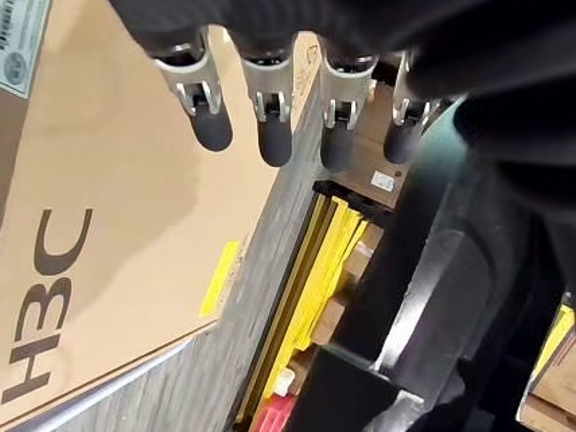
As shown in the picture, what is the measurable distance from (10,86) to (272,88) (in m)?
0.189

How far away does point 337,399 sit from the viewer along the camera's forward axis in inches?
5.91

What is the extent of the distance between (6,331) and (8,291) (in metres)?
0.030

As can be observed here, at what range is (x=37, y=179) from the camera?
262mm

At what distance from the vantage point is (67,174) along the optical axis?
274 mm

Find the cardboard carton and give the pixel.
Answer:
[58, 179]

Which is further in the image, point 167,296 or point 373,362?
point 167,296

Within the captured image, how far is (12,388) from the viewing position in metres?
0.305

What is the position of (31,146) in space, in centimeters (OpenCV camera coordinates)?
(-14.2, -3.7, 25.3)

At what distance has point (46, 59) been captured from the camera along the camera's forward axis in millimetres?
244

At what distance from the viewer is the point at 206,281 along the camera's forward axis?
1.611ft

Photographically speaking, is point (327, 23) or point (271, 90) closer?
point (327, 23)

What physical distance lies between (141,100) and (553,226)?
0.917ft

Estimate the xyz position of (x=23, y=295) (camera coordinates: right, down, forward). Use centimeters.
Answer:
(-17.2, 5.3, 28.3)

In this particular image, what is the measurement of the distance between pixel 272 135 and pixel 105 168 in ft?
0.598

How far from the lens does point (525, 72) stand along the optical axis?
0.053m

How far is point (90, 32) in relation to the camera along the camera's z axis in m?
0.251

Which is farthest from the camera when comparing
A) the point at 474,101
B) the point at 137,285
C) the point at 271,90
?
the point at 137,285
